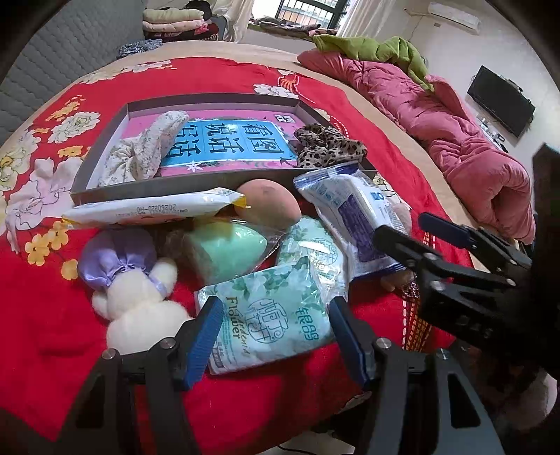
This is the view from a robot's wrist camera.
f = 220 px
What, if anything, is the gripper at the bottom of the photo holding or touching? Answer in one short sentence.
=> The black gripper at the bottom seems to be holding a pale green and white plastic-wrapped packet between its fingers.
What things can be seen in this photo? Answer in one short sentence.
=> A grey-rimmed box, several plastic-wrapped items, a purple and white toy or bottle, a red floral tablecloth, pink and green bedding, folded cloths and black gripper parts are in view.
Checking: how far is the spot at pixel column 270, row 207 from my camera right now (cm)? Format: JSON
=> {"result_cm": 15.2}
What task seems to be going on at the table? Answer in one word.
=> Sorting
